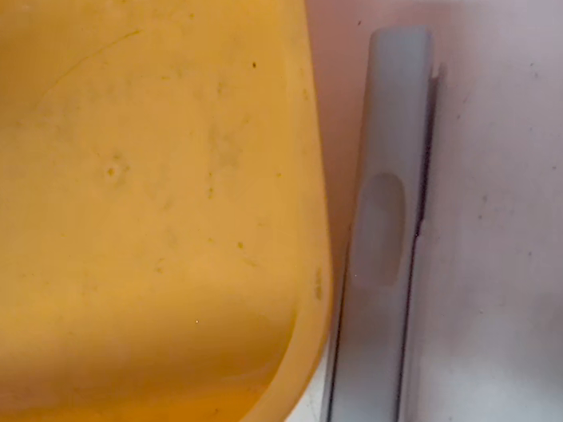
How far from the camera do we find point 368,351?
170 mm

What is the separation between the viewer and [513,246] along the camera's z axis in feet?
0.630

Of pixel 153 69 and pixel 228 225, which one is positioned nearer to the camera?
pixel 228 225

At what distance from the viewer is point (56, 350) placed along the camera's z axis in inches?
9.46

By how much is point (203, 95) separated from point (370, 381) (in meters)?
0.145

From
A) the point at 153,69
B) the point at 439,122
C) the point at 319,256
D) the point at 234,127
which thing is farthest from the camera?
the point at 153,69

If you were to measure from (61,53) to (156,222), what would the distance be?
0.372 ft

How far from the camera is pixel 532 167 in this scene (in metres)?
0.198

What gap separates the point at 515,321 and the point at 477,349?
15 millimetres

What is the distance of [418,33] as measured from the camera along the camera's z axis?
0.190 meters

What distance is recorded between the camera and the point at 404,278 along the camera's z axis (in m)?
0.173

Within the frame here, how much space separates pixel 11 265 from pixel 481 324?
0.219 metres

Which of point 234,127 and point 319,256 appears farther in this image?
point 234,127

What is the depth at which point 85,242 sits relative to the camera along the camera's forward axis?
0.824 feet

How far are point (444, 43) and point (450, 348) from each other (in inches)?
4.33

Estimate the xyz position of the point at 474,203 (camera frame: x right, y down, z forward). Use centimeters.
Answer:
(6.9, -0.1, 20.0)

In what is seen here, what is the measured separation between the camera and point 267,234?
0.222m

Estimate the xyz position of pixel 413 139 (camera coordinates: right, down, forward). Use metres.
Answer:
(0.043, -0.021, 0.183)

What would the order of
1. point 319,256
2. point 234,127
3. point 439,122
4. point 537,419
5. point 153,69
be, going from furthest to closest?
1. point 153,69
2. point 234,127
3. point 439,122
4. point 537,419
5. point 319,256

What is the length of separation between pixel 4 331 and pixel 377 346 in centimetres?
18.8

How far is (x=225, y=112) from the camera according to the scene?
24.5 centimetres

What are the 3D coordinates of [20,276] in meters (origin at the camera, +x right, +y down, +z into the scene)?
(-0.131, 0.031, 0.259)

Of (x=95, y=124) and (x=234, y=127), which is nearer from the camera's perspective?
(x=234, y=127)
